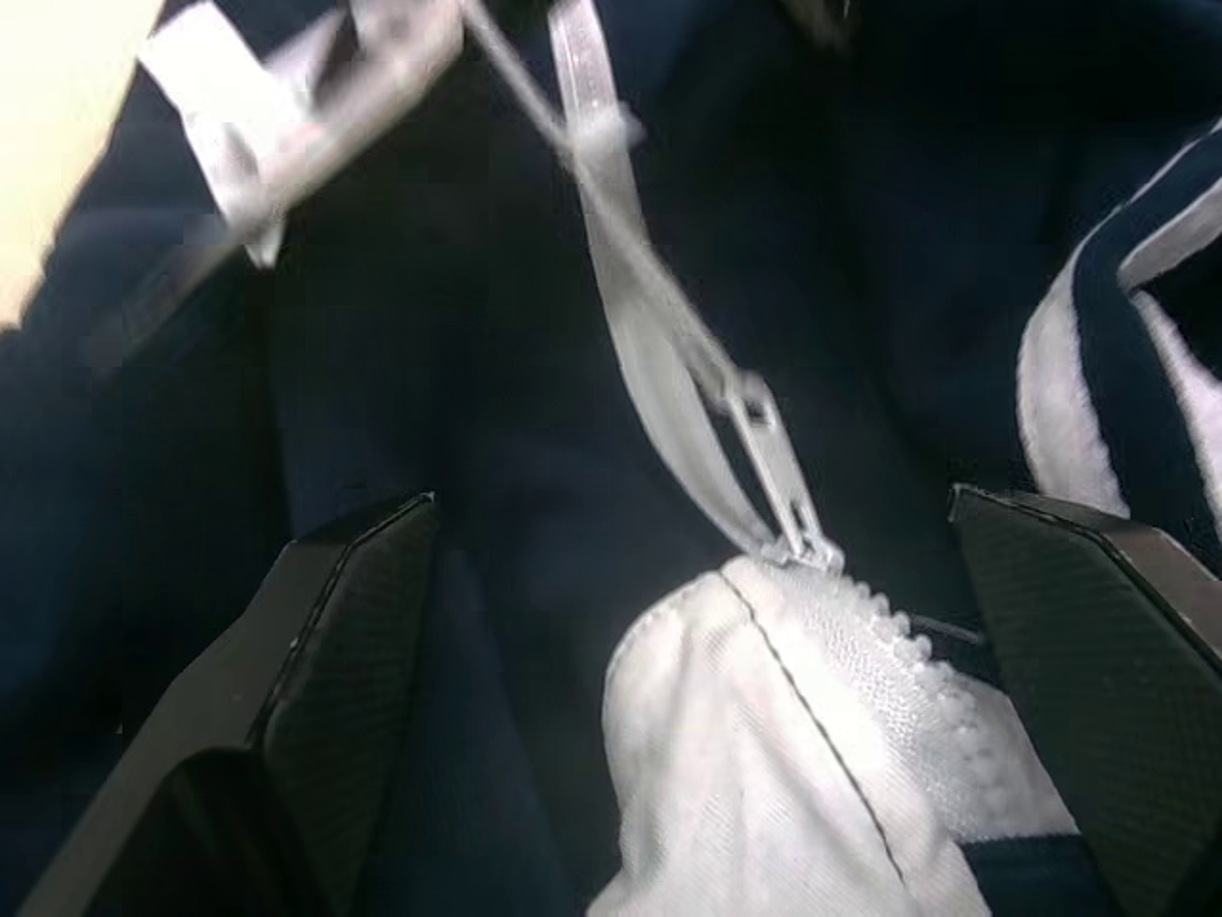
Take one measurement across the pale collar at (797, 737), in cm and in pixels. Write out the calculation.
Real size ≈ 4.7 cm
Edges: (606, 737), (1028, 737)
Apparent size = 1028 - 606 = 422 px
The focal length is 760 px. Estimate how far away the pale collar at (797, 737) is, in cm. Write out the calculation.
Depth = focal length * real size / apparent size = 760 * 4.7 / 422 = 8.5 cm
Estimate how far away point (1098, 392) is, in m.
0.09
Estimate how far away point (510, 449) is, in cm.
11.0
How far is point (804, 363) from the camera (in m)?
0.11
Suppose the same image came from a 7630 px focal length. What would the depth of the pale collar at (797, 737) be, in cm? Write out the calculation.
Depth = focal length * real size / apparent size = 7630 * 4.7 / 422 = 85.0 cm
